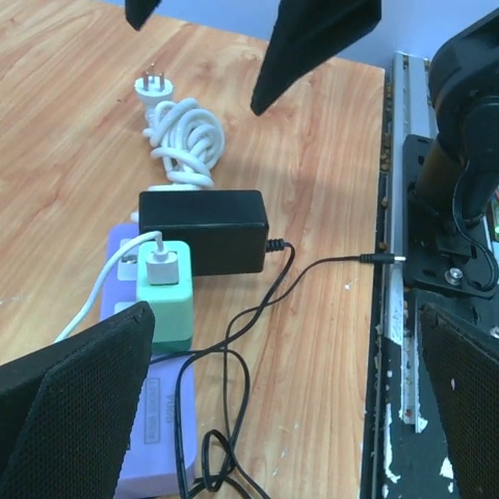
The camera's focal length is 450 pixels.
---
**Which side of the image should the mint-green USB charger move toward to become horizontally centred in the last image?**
Right.

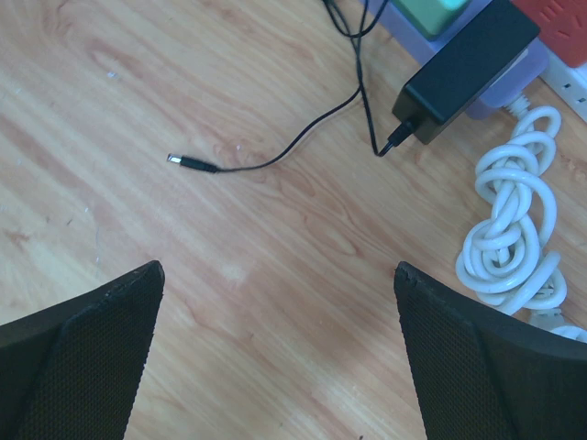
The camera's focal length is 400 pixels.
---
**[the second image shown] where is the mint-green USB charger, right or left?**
Right.

